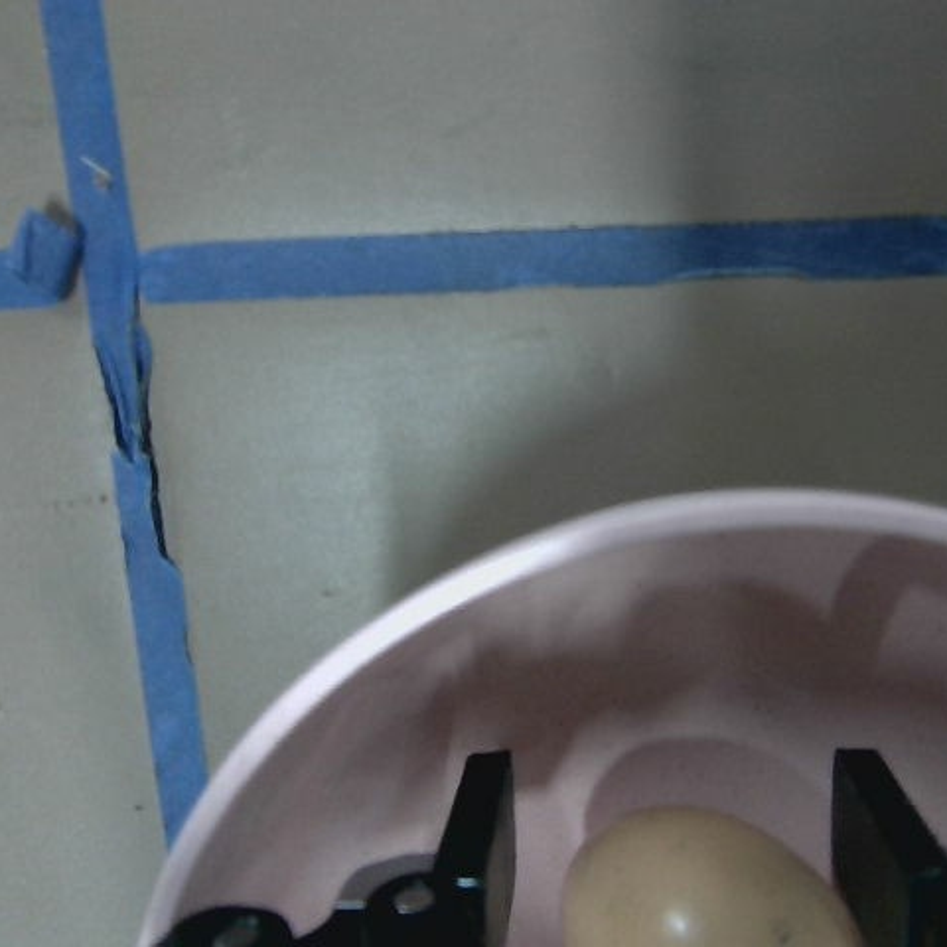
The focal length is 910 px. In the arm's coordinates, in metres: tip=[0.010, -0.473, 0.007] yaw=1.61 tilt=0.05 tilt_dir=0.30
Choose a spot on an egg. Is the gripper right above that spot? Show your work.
Egg: at (701, 898)
Going straight down, the gripper lands at: (670, 805)
Offset right in the image ≈ 0.004 m
Offset up in the image ≈ -0.006 m
Image right, in the arm's axes = (cos(yaw), sin(yaw)) = (cos(1.61), sin(1.61)) = (-0.039, 0.999)
Image up, in the arm's axes = (-sin(yaw), cos(yaw)) = (-0.999, -0.039)
Move = offset right · image right + offset up · image up = 0.004 · (-0.039, 0.999) + (-0.006) · (-0.999, -0.039) = (0.006, 0.004) m
Target = tip + move = (0.010, -0.473) + (0.006, 0.004) = (0.016, -0.469) m
Length of the move = √(0.006² + 0.004²) = 0.007 m
Lined up (within 0.02 m)? 0.007 < 0.02, so yes
